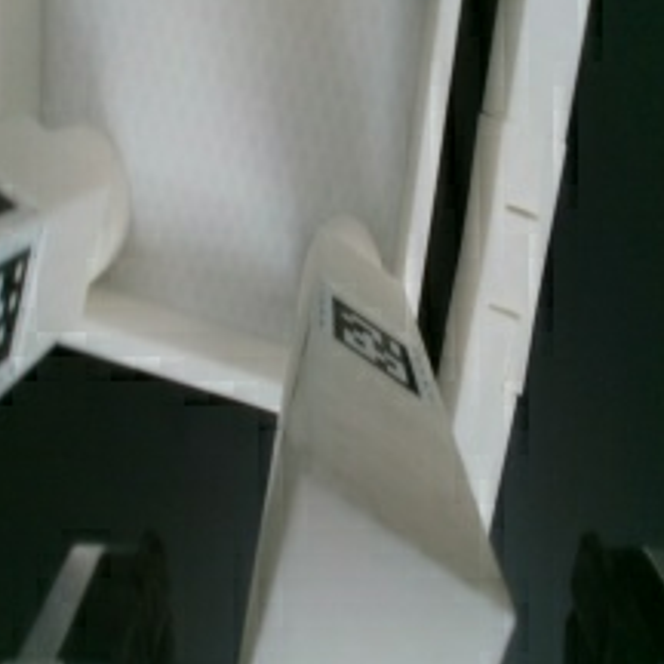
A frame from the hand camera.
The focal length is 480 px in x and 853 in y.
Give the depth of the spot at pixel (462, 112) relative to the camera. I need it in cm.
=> 18.7 cm, roughly.
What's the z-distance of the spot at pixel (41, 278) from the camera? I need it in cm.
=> Approximately 13.0 cm.
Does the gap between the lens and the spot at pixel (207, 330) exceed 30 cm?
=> no
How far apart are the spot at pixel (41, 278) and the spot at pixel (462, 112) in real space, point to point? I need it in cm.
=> ~14.5 cm
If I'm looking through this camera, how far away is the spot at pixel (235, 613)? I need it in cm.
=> Somewhere near 22.4 cm.
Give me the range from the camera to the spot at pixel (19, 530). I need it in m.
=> 0.219 m or so.
